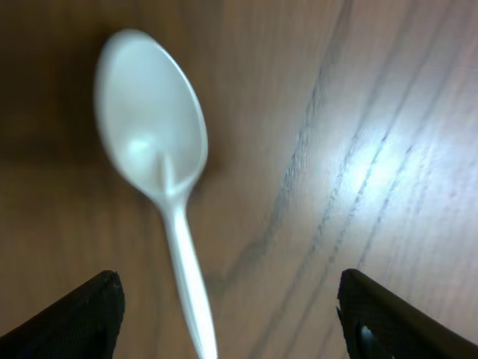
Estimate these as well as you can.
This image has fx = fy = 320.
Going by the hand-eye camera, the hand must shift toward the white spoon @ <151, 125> up.
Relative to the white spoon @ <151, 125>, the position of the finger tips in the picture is lower.
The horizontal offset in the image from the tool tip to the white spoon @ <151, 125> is 3 centimetres left.
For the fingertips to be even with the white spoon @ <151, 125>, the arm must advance 5 centimetres.
